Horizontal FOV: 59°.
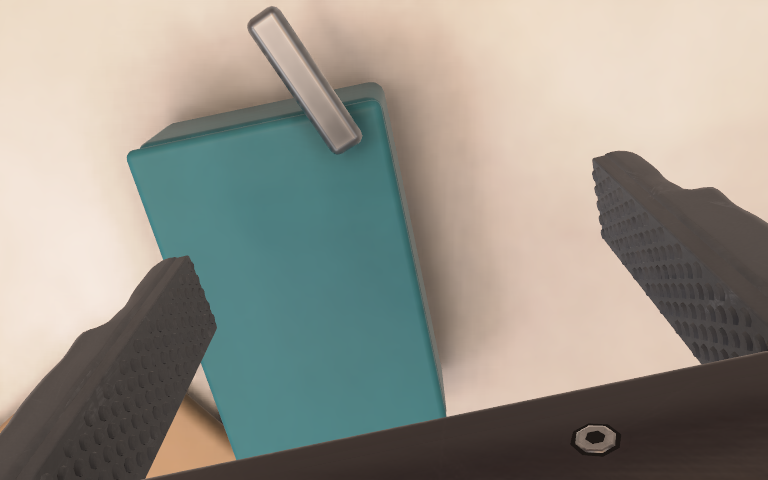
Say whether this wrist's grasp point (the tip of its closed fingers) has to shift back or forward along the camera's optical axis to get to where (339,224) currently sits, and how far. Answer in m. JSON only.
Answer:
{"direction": "forward", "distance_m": 0.055}

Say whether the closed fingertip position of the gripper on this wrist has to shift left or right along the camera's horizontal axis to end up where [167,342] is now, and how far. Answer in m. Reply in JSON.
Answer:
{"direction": "left", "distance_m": 0.054}

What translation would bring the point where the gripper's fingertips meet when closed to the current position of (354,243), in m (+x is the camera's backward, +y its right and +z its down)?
(-0.057, -0.014, -0.001)

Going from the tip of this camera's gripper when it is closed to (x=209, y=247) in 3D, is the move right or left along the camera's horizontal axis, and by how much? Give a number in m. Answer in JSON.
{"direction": "left", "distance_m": 0.066}

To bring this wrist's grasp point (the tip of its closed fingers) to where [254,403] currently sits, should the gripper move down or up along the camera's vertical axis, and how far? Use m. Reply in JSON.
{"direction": "down", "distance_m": 0.063}

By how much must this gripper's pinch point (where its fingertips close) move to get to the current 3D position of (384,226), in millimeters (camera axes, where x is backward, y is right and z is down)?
(-55, -3, -7)

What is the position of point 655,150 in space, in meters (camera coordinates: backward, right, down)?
(-0.276, 0.111, -0.036)

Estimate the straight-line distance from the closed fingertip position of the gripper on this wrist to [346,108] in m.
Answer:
0.06

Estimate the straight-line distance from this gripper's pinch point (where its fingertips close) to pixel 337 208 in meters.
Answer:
0.06

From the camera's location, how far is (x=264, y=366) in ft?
0.86

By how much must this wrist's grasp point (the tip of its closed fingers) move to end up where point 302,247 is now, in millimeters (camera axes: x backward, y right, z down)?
(-58, -32, 1)

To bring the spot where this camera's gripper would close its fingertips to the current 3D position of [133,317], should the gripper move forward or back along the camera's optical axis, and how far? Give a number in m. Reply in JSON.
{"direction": "back", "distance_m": 0.031}

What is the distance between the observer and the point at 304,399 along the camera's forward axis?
0.27 metres

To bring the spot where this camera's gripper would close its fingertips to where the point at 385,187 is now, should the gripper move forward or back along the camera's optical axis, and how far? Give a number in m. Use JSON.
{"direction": "forward", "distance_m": 0.049}

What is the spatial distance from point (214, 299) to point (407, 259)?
0.241 feet

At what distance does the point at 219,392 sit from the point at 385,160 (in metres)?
0.12

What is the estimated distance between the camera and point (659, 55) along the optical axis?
10.28 inches

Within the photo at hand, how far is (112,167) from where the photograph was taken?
28.2 cm

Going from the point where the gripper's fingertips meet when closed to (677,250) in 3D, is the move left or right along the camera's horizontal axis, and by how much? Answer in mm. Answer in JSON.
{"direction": "right", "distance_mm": 50}

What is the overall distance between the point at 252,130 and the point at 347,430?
0.13m
